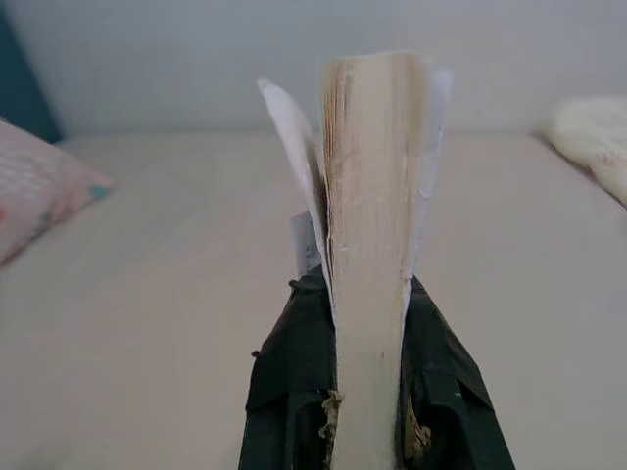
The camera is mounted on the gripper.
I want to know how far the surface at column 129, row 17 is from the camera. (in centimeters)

86.6 centimeters

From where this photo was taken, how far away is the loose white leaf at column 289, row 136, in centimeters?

9.6 centimeters

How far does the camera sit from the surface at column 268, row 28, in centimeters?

83.8 centimeters

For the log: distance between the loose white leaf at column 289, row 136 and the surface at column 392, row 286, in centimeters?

4.4 centimeters

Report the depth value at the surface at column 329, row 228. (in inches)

3.3 inches

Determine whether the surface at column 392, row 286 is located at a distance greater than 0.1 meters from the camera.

Nope

